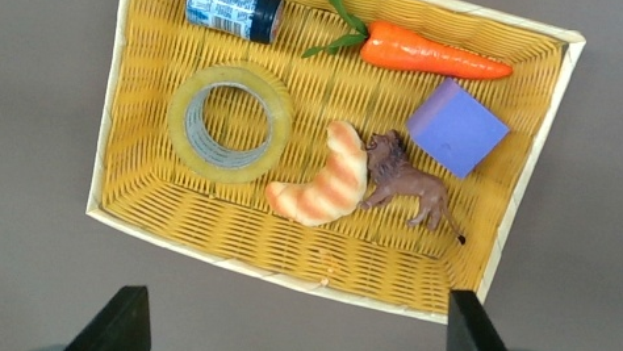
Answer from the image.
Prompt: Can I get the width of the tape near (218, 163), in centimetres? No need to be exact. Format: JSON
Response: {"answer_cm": 11}

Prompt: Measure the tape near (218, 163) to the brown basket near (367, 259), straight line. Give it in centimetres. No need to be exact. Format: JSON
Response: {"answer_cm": 18}

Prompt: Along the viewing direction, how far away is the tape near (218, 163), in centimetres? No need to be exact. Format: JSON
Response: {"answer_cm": 48}

